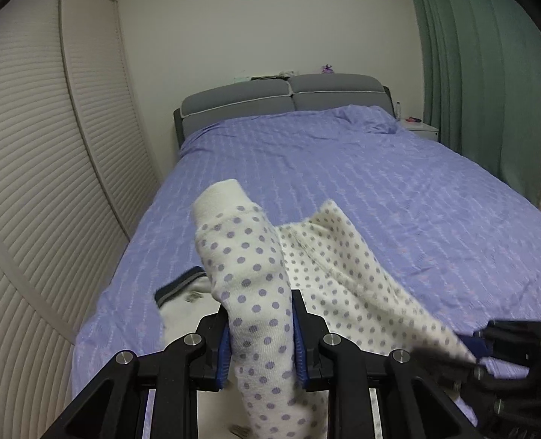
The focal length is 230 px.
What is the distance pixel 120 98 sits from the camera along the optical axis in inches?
57.21

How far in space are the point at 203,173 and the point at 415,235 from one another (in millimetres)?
922

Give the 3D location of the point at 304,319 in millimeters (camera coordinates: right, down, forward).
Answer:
(15, 43, 93)

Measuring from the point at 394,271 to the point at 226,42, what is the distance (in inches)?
84.81

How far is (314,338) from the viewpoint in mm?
81

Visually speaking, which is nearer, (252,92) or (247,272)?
(247,272)

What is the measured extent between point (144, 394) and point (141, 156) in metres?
2.185

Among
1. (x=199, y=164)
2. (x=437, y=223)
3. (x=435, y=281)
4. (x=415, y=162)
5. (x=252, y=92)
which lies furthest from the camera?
(x=252, y=92)

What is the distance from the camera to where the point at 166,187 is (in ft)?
3.338

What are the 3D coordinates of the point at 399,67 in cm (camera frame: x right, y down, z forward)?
(132.9, -159.9, 172.7)

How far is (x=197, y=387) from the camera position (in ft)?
0.202

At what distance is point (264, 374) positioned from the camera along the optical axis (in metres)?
0.082

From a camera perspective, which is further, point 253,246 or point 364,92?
point 364,92

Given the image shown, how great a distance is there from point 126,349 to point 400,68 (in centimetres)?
283.0

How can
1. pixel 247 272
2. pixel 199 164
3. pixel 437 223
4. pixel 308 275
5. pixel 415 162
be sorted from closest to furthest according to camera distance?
pixel 247 272 < pixel 308 275 < pixel 437 223 < pixel 415 162 < pixel 199 164

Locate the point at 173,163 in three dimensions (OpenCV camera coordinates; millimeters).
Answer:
(-973, -585, 2164)

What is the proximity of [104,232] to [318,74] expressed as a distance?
6.821ft

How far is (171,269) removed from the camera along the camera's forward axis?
54.2 centimetres

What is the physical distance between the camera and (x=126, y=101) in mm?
1561

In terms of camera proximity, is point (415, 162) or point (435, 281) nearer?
point (435, 281)

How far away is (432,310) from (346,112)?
1421 mm

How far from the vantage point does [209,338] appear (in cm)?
8.1

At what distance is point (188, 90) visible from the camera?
179.6 centimetres
